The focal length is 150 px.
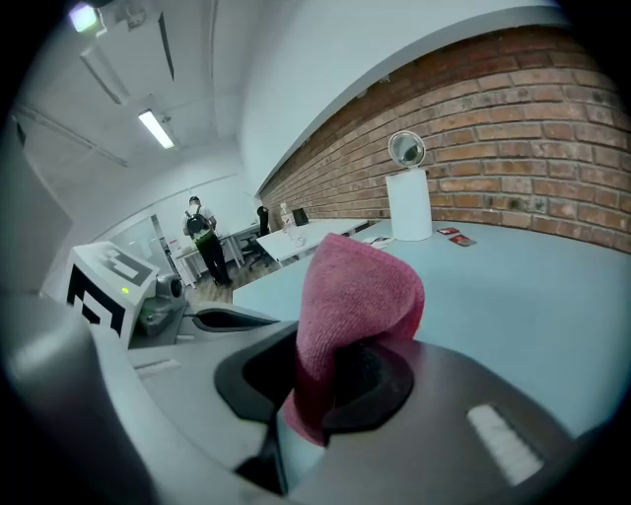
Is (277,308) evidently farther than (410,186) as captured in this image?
No

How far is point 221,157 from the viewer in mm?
2993

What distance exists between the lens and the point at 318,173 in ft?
3.726

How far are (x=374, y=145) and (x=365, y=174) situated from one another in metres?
0.165

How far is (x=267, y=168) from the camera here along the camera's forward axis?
1750mm

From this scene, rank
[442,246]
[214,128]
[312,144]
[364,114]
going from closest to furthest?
[442,246]
[364,114]
[312,144]
[214,128]

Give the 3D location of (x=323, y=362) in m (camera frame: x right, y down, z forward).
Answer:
(0.003, 0.063, 0.071)

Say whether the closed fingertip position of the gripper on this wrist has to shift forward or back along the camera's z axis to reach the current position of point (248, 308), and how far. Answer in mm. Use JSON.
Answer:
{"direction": "forward", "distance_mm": 236}

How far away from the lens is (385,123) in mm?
540

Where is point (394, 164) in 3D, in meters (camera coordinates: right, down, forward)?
(0.359, -0.400, 0.602)

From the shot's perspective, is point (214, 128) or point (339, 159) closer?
point (339, 159)

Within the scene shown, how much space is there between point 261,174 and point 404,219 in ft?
7.489

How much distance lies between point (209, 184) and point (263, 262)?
239.8 cm

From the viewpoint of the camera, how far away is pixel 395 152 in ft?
1.451

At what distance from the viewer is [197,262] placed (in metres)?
3.077

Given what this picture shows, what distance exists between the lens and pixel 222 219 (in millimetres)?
3237

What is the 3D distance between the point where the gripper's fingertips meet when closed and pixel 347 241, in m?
0.065

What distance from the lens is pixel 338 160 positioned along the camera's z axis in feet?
2.952

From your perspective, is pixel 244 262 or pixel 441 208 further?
pixel 244 262

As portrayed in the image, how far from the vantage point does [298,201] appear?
5.502 feet

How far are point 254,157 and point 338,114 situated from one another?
190.6 cm

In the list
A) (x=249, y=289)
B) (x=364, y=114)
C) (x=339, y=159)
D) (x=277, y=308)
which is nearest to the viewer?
(x=277, y=308)

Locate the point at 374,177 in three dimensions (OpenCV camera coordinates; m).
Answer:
(0.300, -0.389, 0.732)

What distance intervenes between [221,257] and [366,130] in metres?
2.672

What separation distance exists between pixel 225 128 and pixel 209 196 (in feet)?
5.473

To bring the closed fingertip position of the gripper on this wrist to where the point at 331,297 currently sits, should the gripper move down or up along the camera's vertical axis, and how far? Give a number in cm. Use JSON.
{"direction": "up", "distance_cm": 2.5}

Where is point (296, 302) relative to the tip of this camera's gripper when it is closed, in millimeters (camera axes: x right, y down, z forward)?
(-42, 65, 213)
